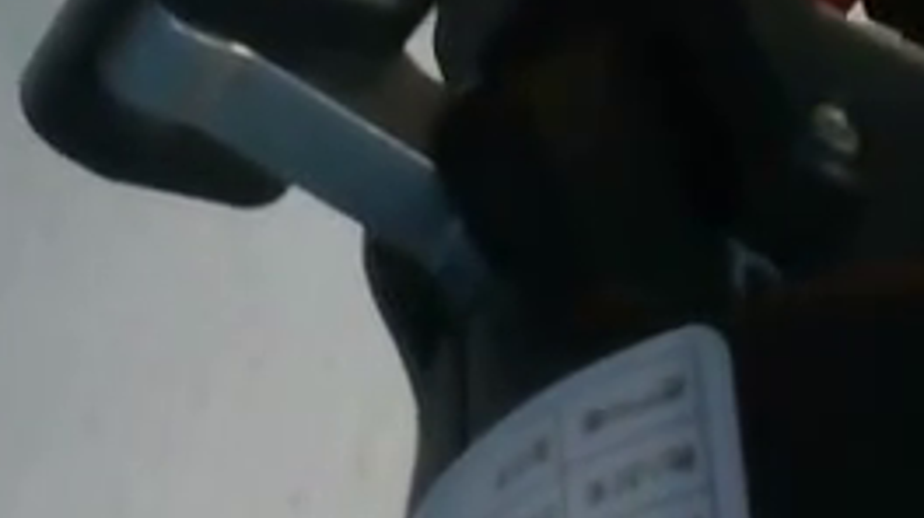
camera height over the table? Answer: 343 mm
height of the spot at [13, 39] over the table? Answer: 0 mm
